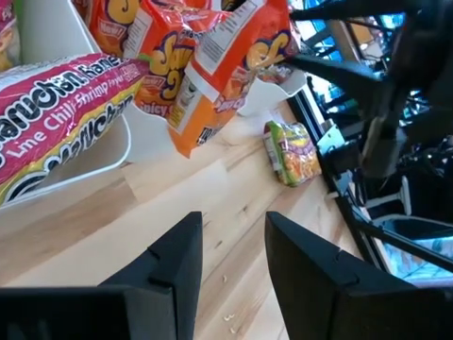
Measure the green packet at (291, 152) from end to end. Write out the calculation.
Real span ~ 10.1 cm
Opposite edges: (282, 123), (302, 182)
Span in pixels = sqrt((302 - 282)**2 + (182 - 123)**2) = 62 px
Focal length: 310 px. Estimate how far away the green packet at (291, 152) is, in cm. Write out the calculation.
Depth = focal length * real span / span in pixels = 310 * 10.1 / 62 = 50.5 cm
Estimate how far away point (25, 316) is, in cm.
3.6
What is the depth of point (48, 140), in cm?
12.1
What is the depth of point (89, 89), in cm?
14.1
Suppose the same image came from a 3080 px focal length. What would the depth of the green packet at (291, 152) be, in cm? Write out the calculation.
Depth = focal length * real span / span in pixels = 3080 * 10.1 / 62 = 501.7 cm
